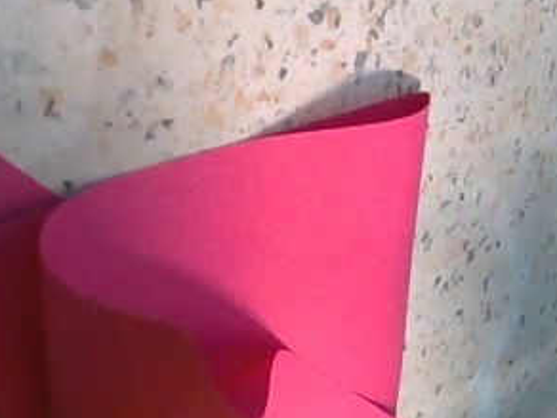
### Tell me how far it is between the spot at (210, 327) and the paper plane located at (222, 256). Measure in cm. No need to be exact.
About 1 centimeter.

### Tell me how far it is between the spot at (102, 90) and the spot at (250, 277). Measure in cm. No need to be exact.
About 3 centimeters.

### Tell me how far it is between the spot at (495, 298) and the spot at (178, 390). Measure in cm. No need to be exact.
About 10 centimeters.

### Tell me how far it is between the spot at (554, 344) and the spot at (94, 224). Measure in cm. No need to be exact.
About 16 centimeters.

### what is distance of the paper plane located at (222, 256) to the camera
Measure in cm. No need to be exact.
About 9 centimeters.

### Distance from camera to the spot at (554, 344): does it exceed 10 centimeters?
Yes.

